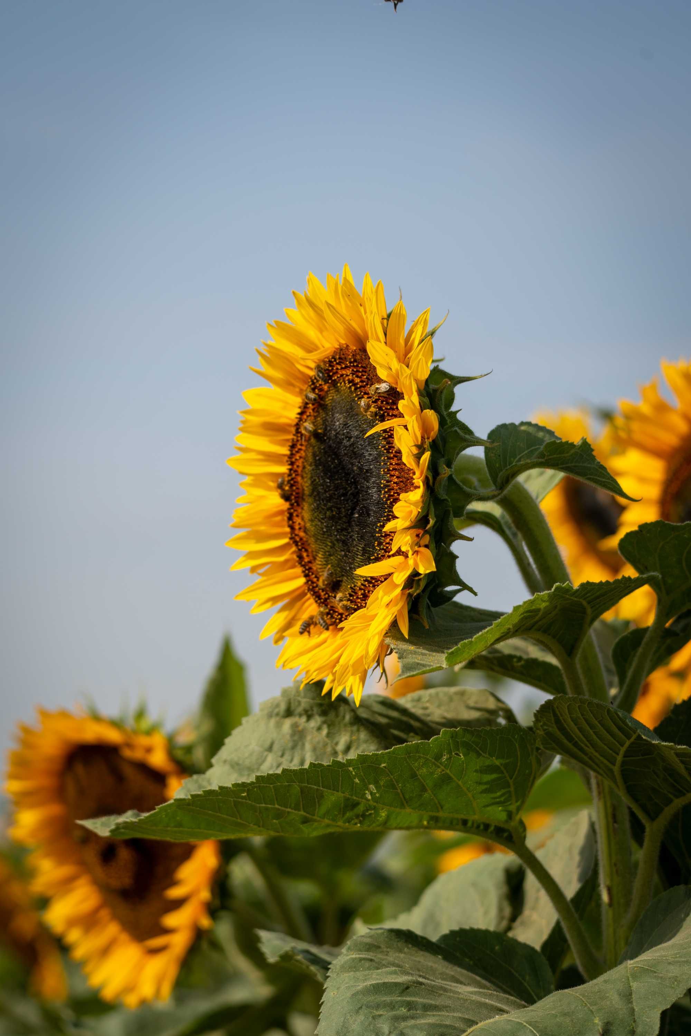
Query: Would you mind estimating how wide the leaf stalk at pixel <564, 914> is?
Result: 0.008 meters.
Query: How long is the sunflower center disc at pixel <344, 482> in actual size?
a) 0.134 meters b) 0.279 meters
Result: a
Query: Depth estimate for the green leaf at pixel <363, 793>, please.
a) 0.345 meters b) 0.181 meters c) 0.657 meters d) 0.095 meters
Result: c
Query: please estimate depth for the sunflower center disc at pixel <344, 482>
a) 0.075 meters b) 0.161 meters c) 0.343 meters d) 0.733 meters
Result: d
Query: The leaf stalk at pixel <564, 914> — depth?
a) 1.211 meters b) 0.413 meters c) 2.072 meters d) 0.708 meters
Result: d
